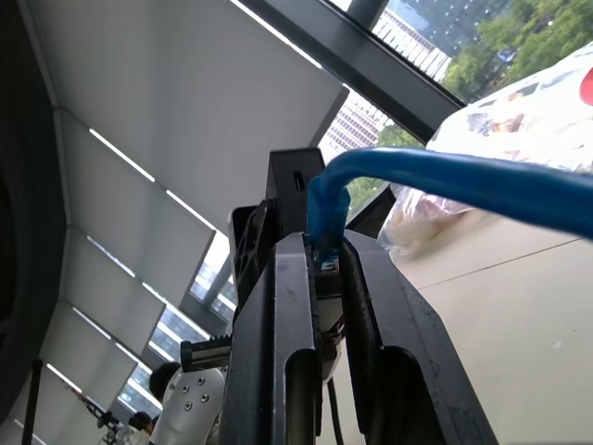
Input: Give me the range from the camera to the plug near x=324, y=218.
Output: Approximately 81 millimetres
Input: I want to know how far point x=579, y=194 is from the plug near x=324, y=218.
Output: Approximately 47 millimetres
Input: what's the real distance point x=568, y=80 to point x=524, y=112
Output: Approximately 53 millimetres
Input: Work out how far point x=196, y=359 is from the camera's viewpoint.
Output: Approximately 181 millimetres
Input: Point x=376, y=290 is how far from the camera?
Output: Approximately 68 millimetres
Input: Find the depth of point x=577, y=132.
Output: Approximately 338 millimetres
Input: Give me the depth of point x=524, y=112.
Output: Approximately 420 millimetres
